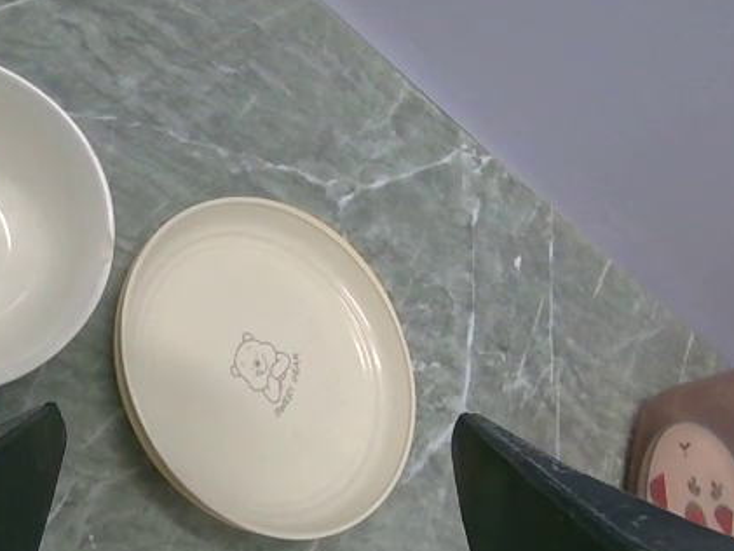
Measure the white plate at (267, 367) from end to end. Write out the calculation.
Real span ≈ 19.4 cm
Endpoints: (266, 201), (266, 534)
Span in the image = 534 - 201 = 333 px
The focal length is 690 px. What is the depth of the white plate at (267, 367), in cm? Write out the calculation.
Depth = focal length · real span / span in the image = 690 · 19.4 / 333 = 40.2 cm
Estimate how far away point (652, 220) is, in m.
0.640
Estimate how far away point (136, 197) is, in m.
0.402
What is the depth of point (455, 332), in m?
0.524
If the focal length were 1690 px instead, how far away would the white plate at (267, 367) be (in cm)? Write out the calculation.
Depth = focal length · real span / span in the image = 1690 · 19.4 / 333 = 98.5 cm
